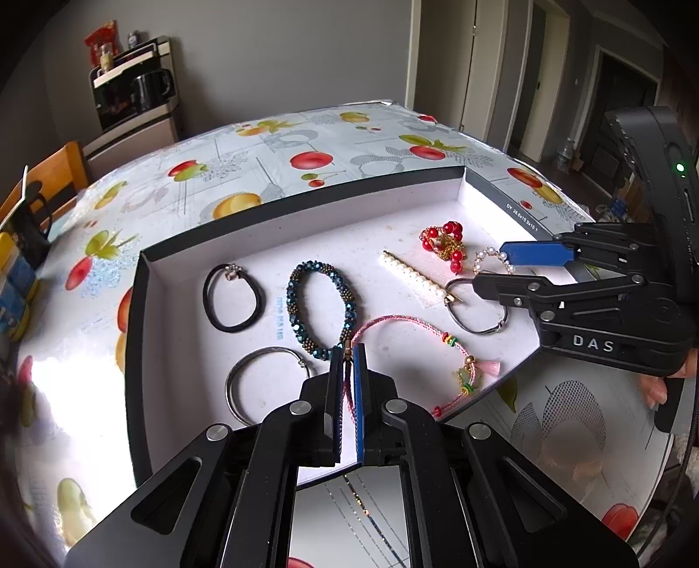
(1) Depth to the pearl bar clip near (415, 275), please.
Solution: 0.181 m.
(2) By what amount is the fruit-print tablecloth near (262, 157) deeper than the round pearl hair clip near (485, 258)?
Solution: It's 0.130 m deeper.
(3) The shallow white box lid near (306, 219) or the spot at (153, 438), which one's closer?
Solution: The nearer one is the spot at (153, 438).
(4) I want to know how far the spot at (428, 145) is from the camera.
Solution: Approximately 0.360 m.
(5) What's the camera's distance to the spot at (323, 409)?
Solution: It's 0.081 m away.
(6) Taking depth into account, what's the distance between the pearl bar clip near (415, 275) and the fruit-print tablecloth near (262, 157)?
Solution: Estimated: 0.280 m.
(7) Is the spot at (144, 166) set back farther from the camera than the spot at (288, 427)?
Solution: Yes
